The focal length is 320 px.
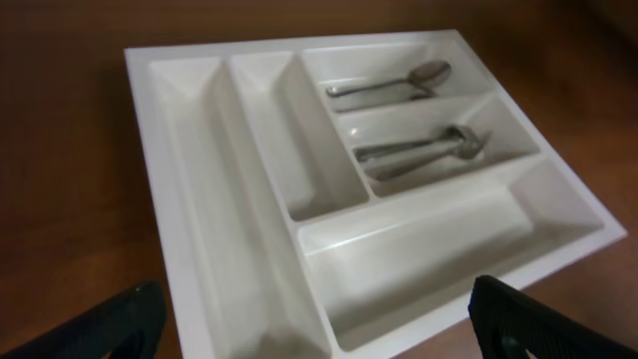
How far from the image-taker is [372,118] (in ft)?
1.186

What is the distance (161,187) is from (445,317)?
0.239m

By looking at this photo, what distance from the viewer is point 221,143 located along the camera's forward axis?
335mm

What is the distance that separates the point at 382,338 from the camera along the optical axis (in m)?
0.228

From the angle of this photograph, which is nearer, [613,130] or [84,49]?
[84,49]

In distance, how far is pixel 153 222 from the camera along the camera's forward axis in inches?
10.95

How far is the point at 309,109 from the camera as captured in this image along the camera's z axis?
1.164ft

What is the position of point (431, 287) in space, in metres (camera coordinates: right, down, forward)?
(0.105, 0.102, 0.307)

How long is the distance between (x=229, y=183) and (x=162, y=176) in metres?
0.071

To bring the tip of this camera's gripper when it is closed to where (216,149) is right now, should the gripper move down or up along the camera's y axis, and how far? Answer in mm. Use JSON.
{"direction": "up", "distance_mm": 66}

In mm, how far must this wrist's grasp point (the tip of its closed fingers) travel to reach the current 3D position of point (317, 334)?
159

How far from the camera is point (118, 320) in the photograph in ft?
0.244

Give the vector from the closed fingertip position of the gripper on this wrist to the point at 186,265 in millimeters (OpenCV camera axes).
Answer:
(-92, 26, 129)

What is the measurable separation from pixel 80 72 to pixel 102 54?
3.4cm

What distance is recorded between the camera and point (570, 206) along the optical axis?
36.0 cm

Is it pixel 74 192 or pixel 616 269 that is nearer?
pixel 74 192

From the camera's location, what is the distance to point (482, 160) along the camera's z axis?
410 mm

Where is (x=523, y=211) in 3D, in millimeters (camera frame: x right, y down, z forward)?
(243, 38, 384)

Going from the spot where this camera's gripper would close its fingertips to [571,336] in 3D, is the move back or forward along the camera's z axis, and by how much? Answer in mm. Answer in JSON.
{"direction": "back", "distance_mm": 35}

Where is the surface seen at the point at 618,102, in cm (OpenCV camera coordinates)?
(53.2, -13.9, 57.2)

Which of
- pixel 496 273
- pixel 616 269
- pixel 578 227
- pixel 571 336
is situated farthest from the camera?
pixel 616 269

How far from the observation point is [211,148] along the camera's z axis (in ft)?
1.078

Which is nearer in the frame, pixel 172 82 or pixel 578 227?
pixel 172 82

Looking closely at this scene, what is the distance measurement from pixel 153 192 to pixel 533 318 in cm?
24.7

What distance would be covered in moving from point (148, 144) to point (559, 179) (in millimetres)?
429

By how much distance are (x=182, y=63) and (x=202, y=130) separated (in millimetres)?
68

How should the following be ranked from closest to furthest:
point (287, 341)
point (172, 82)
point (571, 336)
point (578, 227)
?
point (571, 336) < point (287, 341) < point (172, 82) < point (578, 227)
